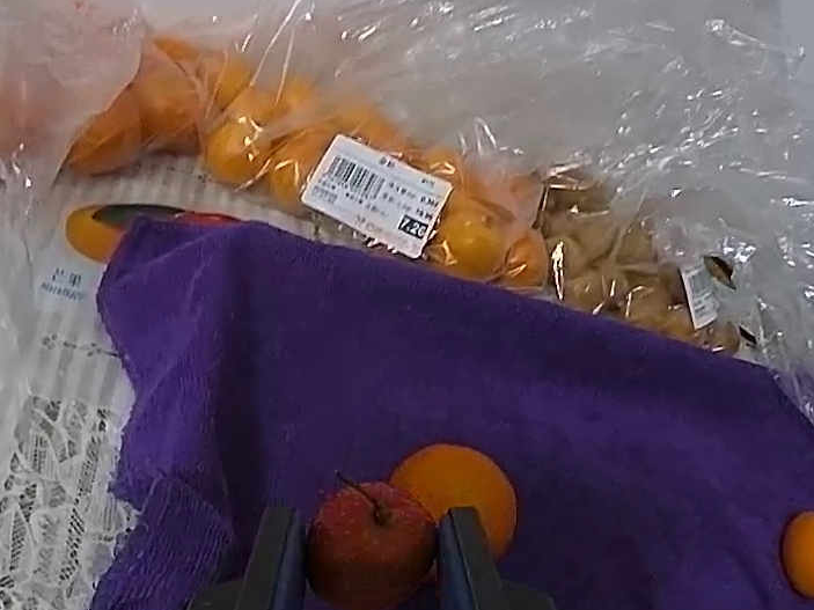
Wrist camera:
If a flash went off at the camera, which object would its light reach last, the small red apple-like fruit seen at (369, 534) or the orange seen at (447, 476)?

the orange

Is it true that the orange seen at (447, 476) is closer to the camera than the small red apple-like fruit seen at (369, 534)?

no

